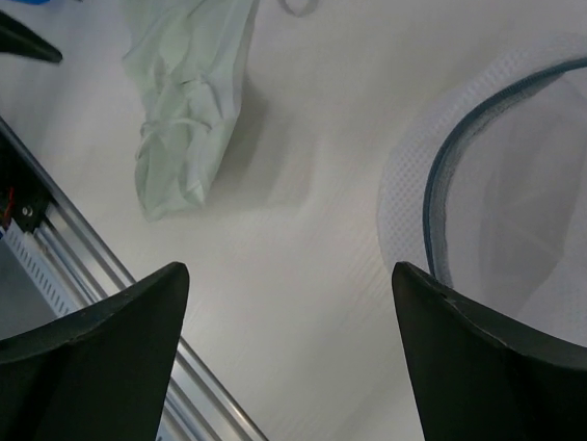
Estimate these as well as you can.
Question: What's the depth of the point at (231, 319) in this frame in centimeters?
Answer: About 38.3 cm.

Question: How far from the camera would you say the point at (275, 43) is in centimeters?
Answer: About 34.3 cm.

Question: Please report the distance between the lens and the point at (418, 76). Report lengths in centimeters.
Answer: About 28.6 cm.

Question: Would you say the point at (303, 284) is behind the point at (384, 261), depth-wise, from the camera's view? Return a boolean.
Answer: True

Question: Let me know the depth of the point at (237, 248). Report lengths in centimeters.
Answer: About 37.5 cm.

